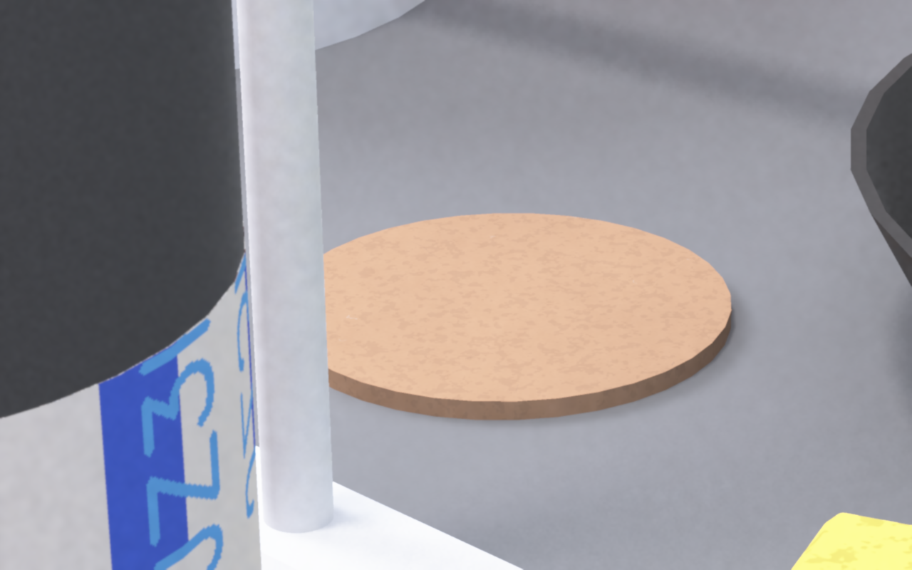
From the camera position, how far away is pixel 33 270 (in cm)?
30.9

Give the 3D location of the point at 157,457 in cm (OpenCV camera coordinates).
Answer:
(-2.9, 1.6, 32.8)

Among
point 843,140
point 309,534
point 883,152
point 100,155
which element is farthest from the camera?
point 843,140

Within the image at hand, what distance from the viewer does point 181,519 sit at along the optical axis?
333mm

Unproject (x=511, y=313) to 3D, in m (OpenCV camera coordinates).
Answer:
(0.011, 0.006, 0.691)

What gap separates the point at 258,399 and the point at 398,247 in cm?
14.1

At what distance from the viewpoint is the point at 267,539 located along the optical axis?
0.589m

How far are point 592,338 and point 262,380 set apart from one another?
0.115 m

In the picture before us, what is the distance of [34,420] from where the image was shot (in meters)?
0.314

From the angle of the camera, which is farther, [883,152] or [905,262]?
[883,152]

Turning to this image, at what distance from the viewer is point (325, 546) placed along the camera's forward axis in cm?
58.7

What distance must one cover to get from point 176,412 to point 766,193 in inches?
17.25

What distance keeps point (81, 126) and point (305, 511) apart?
0.287 m

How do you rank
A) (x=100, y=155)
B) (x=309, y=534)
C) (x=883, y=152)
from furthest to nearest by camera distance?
(x=883, y=152) > (x=309, y=534) > (x=100, y=155)

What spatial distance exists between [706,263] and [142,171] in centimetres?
40.3

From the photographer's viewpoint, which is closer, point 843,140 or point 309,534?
point 309,534

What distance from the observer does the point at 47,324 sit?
0.312 meters

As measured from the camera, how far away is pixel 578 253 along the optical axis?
0.717m

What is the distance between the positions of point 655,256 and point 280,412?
154 mm

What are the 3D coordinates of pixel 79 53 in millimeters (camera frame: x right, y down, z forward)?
(-34, -21, 305)

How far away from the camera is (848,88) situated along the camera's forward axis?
0.812 meters

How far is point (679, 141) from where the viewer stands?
784 mm

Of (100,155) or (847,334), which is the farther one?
(847,334)
